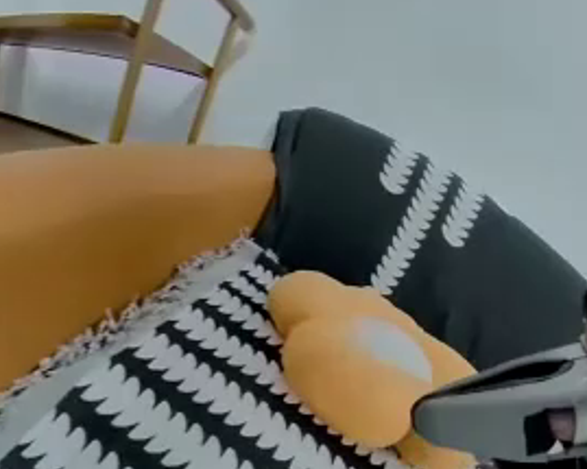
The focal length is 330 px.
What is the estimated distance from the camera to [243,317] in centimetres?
39.0

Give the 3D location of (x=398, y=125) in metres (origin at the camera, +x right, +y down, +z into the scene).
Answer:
(0.193, -0.199, 0.667)

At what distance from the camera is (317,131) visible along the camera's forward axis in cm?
63.7

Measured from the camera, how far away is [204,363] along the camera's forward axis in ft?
0.961

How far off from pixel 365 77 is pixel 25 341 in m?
0.687

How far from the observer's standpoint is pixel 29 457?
14.3cm

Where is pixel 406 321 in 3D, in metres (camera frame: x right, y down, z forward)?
(0.168, 0.116, 0.497)

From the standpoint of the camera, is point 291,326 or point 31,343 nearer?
point 31,343

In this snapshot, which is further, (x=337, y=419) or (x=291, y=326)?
(x=291, y=326)

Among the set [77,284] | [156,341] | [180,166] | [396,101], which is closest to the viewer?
[77,284]

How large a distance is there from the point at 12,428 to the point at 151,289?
0.669 ft

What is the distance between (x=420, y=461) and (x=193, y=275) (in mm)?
326

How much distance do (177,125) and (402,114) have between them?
452 mm

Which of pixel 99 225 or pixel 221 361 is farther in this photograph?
pixel 221 361

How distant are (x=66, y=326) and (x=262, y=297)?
0.287 metres

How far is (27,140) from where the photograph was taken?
60.5 cm

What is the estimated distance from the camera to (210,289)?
1.316 feet

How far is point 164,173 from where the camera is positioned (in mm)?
308

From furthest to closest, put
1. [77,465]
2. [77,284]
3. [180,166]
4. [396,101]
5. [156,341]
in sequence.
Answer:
[396,101] → [180,166] → [156,341] → [77,284] → [77,465]

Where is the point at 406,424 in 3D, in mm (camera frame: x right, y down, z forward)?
(117, 163, 290)

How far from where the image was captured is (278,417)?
0.909 ft

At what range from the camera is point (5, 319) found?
15.0cm

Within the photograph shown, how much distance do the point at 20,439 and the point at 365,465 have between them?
308 mm
